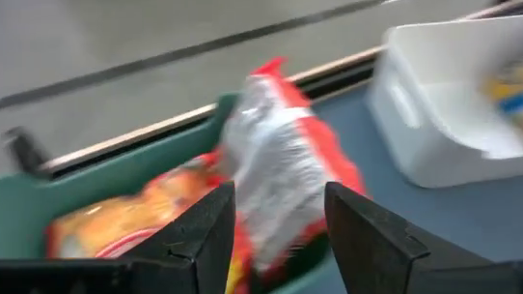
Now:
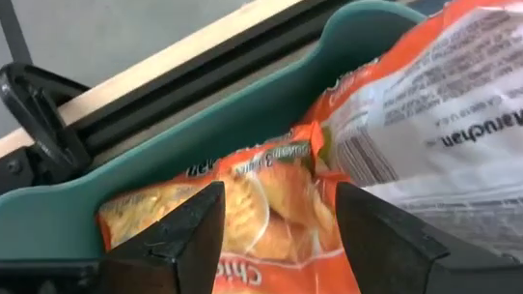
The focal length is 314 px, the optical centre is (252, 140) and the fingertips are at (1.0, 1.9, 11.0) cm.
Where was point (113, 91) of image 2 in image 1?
[78, 154]
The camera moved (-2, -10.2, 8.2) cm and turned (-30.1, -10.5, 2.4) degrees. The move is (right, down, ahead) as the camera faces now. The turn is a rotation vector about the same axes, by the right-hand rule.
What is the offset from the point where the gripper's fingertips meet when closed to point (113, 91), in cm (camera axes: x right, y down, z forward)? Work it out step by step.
In image 1: (78, 154)
Lens distortion: small
Without the rotation = (78, 154) rotated by (30.1, 10.5, -2.4) degrees = (130, -11)
Shift in y = -11 - 91 = -102 px
Pixels from centre = -11 - 140 = -151 px
Depth = (focal length · move down - pixels from centre · move ahead) / shift = (314 · (-10.2) - (-151) · 8.2) / (-102) = (-3202.8 - (-1238.2)) / (-102) = -1964.6 / (-102) = 19.3 cm
Right of the camera = (x - centre x) · depth / focal length = (113 - 252) · 19.3 / 314 = -8.5 cm
Down from the camera = (y - centre y) · depth / focal length = (91 - 140) · 19.3 / 314 = -3.0 cm
From the fingertips = (right, down, depth) - fingertips = (-8.5, -3.0, 19.3) - (1.0, 1.9, 11.0) = (-9.5, -4.9, 8.3) cm
Would closing now pinch that exact spot? no
